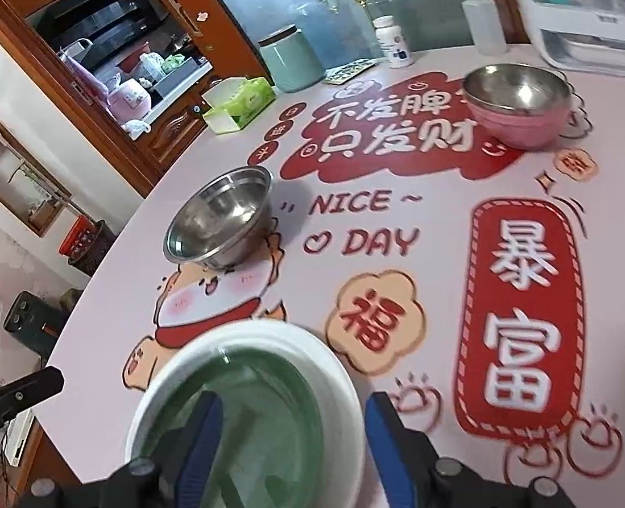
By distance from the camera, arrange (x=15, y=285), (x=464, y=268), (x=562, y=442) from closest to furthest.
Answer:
1. (x=562, y=442)
2. (x=464, y=268)
3. (x=15, y=285)

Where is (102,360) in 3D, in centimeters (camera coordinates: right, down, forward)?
(-28.9, 13.7, 39.6)

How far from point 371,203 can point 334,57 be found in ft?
1.82

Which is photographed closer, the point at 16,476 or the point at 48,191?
the point at 16,476

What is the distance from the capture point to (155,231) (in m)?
0.55

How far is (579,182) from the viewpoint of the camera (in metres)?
0.26

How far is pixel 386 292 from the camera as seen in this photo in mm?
278

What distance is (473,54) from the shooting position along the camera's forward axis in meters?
0.52

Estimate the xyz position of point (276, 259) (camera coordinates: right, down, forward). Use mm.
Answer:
(-38, 5, 362)

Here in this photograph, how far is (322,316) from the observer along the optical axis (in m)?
0.29

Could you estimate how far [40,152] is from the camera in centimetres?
127.9

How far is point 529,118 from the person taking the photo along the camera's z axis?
26.1cm

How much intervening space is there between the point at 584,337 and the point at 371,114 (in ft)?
1.37

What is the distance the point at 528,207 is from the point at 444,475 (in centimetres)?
27.6

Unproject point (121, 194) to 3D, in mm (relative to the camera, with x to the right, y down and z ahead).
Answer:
(-899, -316, 1473)

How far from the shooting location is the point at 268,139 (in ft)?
1.91

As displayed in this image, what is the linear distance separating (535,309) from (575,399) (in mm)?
72

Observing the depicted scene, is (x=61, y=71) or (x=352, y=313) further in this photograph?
(x=61, y=71)

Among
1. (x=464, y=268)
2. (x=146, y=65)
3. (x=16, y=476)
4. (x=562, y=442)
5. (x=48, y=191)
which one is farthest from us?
(x=146, y=65)

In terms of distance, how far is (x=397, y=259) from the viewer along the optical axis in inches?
11.61

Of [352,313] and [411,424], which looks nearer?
[411,424]

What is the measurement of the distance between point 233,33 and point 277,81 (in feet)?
0.69

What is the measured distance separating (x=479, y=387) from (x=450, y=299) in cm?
7.3
